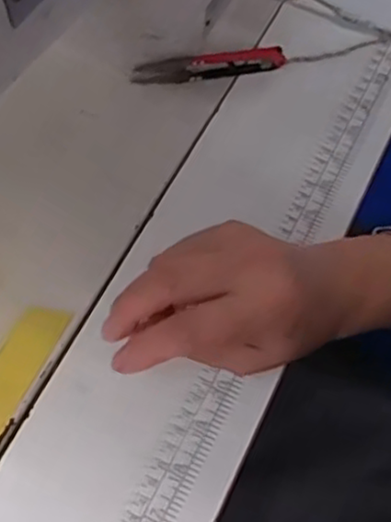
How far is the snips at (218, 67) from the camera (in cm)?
49.2
